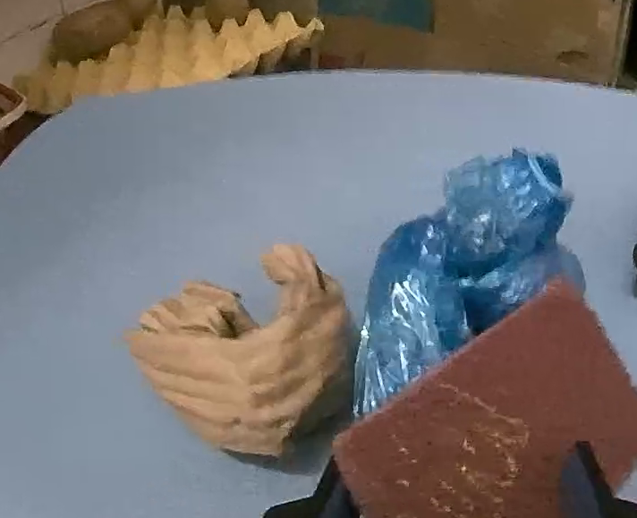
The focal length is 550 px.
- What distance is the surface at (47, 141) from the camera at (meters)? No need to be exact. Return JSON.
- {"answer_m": 0.33}
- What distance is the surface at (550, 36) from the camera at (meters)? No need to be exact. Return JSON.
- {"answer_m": 0.51}
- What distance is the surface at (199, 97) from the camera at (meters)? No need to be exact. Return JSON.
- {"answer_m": 0.33}
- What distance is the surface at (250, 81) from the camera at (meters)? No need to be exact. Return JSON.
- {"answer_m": 0.34}
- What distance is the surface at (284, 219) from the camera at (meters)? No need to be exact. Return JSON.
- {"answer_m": 0.23}
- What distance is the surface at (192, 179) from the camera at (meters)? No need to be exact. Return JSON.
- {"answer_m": 0.26}
